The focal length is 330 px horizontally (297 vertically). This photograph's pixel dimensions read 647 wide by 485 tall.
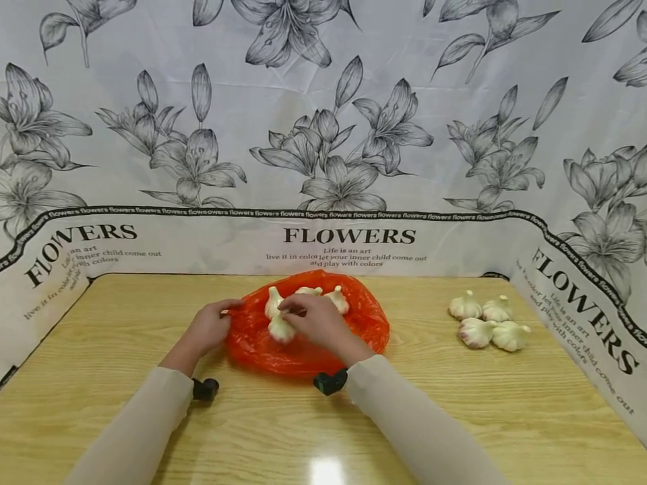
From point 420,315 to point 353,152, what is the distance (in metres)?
0.401

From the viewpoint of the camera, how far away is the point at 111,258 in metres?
0.747

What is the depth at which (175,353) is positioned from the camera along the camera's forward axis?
0.473 meters

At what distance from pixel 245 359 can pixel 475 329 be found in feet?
1.390

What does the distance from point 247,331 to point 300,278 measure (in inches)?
6.44

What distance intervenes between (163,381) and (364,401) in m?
0.270

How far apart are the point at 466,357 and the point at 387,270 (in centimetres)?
27.0

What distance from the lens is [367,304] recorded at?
0.633 metres

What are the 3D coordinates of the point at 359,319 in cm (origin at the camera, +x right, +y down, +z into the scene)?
(7.0, 16.9, 64.1)

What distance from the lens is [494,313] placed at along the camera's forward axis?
669 millimetres

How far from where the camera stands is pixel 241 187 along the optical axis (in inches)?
25.65

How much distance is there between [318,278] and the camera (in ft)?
2.286

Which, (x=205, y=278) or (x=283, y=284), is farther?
(x=205, y=278)

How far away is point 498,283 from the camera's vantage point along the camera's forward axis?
2.656 feet

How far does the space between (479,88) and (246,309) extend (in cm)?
60.0

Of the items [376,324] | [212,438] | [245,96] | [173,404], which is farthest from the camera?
[376,324]

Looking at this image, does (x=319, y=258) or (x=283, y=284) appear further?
(x=319, y=258)

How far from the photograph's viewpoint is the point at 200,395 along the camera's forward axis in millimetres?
513

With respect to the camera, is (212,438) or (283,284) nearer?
(212,438)

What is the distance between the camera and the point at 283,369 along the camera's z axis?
1.704 feet

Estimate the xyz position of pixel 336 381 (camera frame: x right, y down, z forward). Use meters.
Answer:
(0.019, 0.225, 0.475)

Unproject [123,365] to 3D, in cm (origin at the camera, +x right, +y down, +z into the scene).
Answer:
(-35.6, 24.2, 57.0)

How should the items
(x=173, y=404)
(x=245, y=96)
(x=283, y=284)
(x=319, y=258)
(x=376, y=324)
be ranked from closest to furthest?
(x=173, y=404)
(x=245, y=96)
(x=376, y=324)
(x=283, y=284)
(x=319, y=258)
